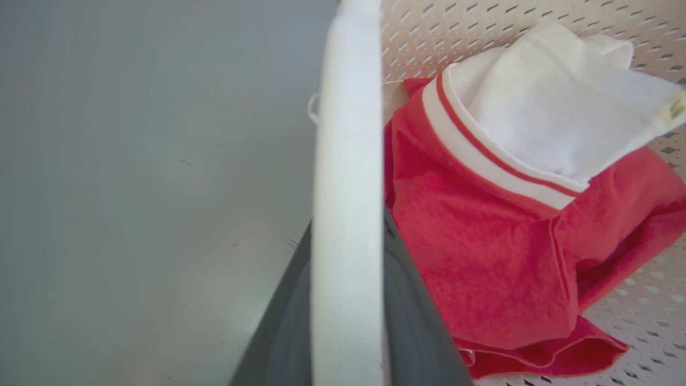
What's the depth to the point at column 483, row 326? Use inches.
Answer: 6.0 in
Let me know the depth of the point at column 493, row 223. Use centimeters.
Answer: 14.0 cm
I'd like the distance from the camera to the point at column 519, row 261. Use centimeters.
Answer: 14.5 cm
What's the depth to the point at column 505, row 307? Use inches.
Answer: 5.9 in
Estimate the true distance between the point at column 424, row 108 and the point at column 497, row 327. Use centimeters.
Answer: 13.1 cm
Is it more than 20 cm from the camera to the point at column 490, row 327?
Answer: no
